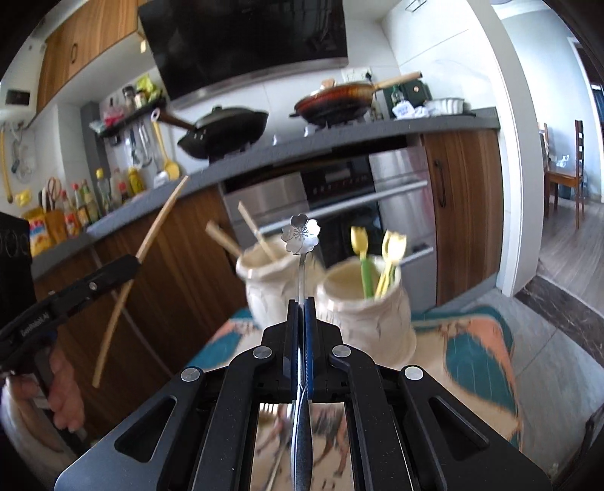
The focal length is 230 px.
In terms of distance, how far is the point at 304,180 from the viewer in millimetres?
569

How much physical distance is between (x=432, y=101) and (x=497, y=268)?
0.81 meters

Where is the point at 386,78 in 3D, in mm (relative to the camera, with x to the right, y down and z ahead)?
(471, -961, 983)

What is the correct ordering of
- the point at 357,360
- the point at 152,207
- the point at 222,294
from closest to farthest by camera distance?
the point at 357,360 < the point at 152,207 < the point at 222,294

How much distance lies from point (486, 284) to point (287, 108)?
4.211 feet

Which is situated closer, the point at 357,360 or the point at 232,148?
the point at 357,360

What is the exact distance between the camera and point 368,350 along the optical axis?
0.19m

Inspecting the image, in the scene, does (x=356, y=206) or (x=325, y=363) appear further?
(x=356, y=206)

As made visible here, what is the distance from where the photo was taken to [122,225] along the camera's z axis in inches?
20.23

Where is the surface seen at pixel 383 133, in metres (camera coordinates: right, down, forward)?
(0.213, -0.304, 0.529)

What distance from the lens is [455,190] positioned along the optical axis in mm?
647

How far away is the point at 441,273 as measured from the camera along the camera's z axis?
2.461 feet

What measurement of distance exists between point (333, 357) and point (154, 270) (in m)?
0.66

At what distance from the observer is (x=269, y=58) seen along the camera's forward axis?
80.6 cm

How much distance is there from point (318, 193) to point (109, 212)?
2.927 feet

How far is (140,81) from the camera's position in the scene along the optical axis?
0.70 metres

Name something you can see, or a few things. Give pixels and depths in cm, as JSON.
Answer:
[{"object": "red pan", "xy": [336, 98], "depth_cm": 66.6}, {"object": "grey counter", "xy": [340, 144], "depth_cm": 52.4}, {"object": "oven", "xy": [340, 196], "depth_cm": 59.8}, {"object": "black wok", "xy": [227, 128], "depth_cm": 65.9}]

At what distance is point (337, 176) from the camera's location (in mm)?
579
